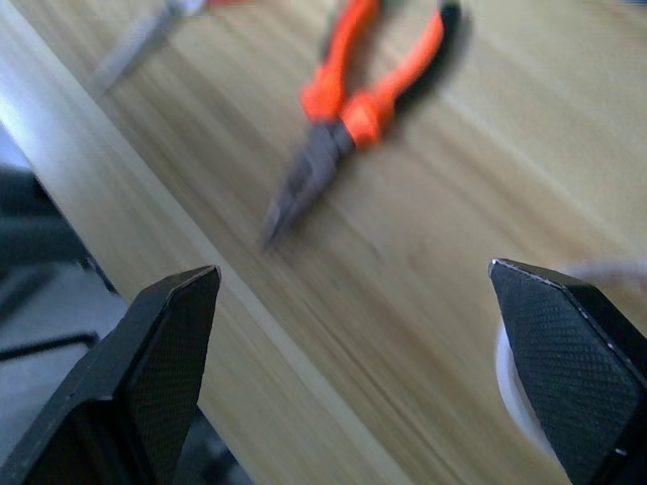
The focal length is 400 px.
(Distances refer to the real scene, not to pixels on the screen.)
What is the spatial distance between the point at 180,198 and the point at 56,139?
0.304 ft

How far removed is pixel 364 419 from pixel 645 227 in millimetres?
148

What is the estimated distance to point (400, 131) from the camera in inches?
7.77

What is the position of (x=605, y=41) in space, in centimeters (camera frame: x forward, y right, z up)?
(19.1, 13.9, 9.7)

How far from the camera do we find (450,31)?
0.203 m

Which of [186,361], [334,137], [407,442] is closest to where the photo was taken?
[186,361]

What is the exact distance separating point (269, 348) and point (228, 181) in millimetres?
87

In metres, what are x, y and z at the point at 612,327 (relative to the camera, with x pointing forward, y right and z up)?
(0.066, 0.049, -0.015)

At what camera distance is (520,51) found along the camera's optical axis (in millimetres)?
197

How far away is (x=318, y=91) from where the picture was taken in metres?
0.198

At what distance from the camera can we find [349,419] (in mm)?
175

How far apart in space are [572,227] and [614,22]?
0.351 feet

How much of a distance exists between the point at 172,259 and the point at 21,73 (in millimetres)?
166

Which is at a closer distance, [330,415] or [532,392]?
[532,392]

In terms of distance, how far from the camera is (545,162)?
0.603ft

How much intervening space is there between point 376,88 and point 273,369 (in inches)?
5.86

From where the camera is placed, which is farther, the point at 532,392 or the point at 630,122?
the point at 630,122

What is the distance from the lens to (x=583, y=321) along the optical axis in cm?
6.8

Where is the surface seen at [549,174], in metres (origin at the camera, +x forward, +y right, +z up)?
(0.182, 0.106, 0.031)

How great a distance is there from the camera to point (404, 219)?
188 millimetres

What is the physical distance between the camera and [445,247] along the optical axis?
0.600 feet

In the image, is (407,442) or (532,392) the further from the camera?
(407,442)

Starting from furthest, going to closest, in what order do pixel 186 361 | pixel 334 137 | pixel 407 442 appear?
pixel 334 137 > pixel 407 442 > pixel 186 361
